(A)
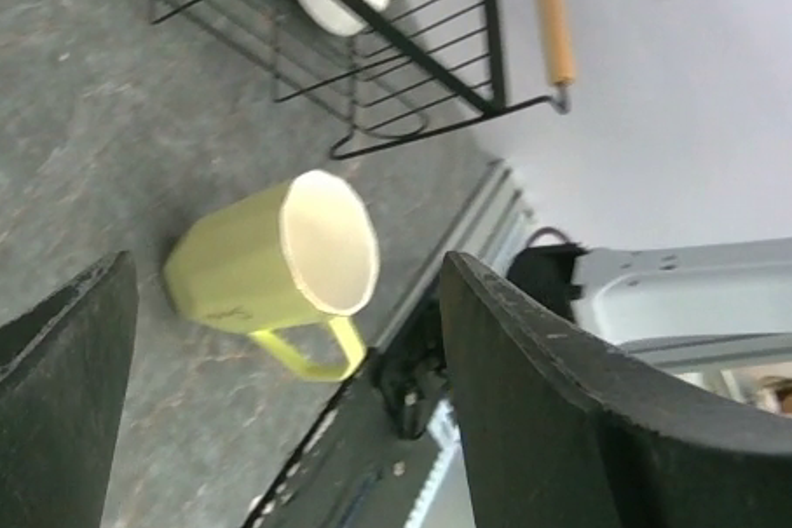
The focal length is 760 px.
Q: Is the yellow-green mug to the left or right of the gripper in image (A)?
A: left
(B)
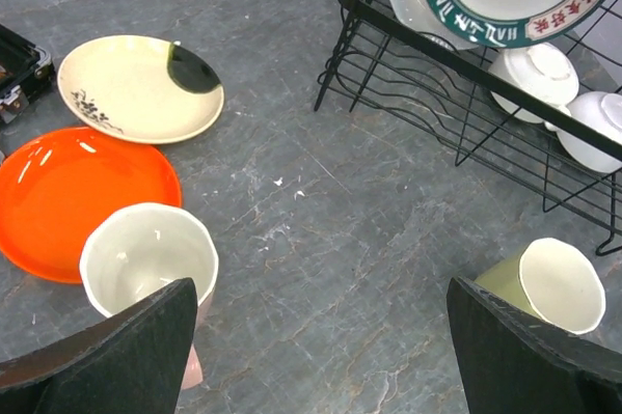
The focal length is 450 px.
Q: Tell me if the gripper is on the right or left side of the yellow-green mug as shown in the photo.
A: left
